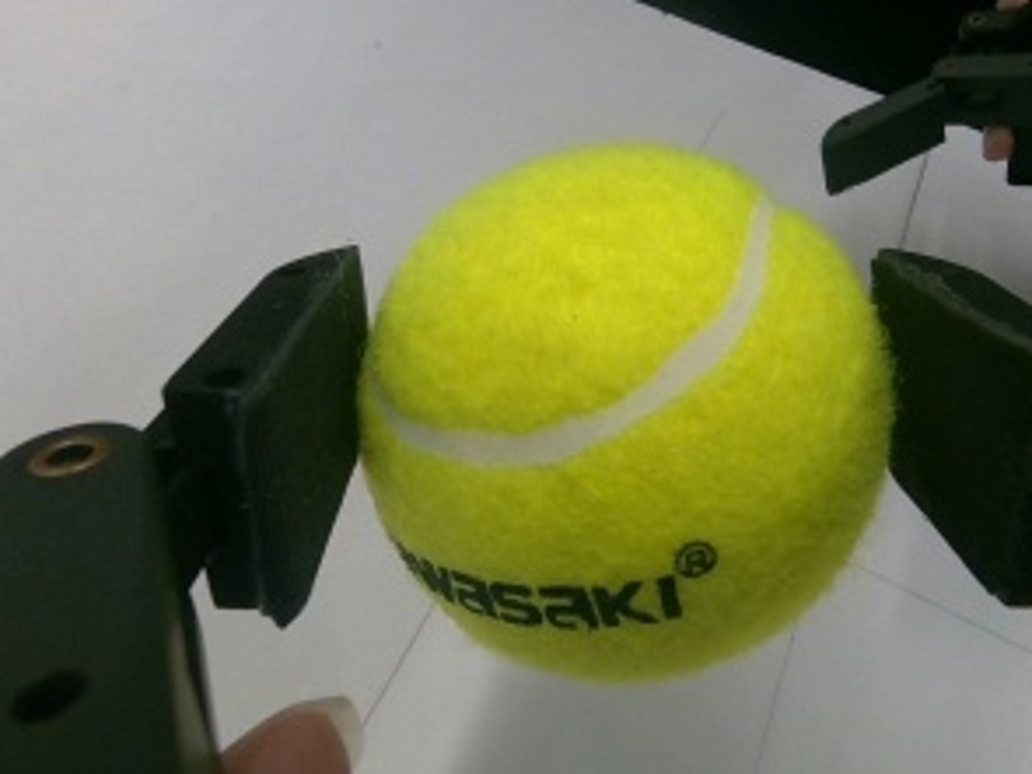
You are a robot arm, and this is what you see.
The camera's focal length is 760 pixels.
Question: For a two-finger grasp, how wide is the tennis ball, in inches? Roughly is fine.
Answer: 2

